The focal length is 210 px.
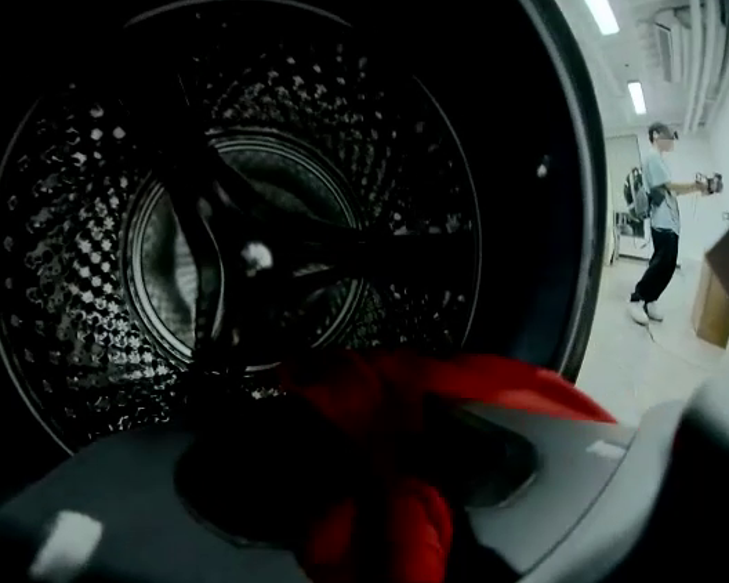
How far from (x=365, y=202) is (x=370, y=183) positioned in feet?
0.188

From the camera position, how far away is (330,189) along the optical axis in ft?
1.500

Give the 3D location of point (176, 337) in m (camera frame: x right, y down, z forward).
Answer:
(-0.387, 0.094, 0.340)

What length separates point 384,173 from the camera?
1.099 ft

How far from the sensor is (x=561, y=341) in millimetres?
112

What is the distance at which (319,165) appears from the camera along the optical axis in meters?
0.417

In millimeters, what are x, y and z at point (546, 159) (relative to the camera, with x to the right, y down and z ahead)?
(111, -81, 90)

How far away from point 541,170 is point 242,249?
47.8 centimetres

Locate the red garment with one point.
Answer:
(380, 525)

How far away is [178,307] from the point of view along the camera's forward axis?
338mm

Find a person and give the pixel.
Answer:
(656, 221)

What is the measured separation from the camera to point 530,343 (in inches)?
5.17

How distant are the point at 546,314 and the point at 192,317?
0.534 m

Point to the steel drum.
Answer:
(97, 221)

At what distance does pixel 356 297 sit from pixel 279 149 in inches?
15.01

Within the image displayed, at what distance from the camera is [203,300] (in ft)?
1.182

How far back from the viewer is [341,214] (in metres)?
0.483
